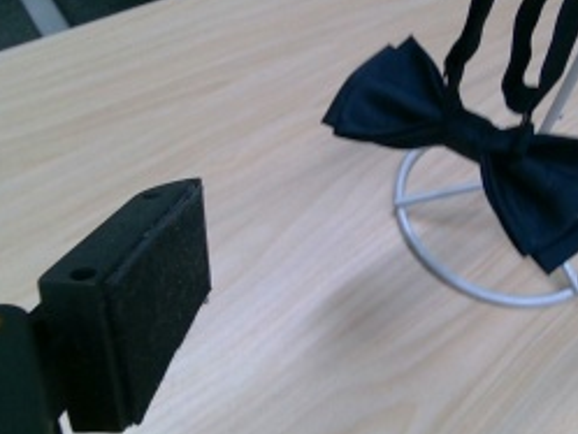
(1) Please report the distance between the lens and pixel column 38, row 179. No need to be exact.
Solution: 32 centimeters.
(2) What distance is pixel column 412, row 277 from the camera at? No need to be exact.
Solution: 28 centimeters.
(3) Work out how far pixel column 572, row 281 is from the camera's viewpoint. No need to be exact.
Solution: 27 centimeters.
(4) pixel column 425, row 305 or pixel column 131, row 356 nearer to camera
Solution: Pixel column 131, row 356.
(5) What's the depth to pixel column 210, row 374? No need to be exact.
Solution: 25 centimeters.
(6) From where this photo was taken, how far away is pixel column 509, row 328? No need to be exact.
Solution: 26 centimeters.
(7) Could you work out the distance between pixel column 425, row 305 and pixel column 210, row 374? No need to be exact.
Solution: 12 centimeters.
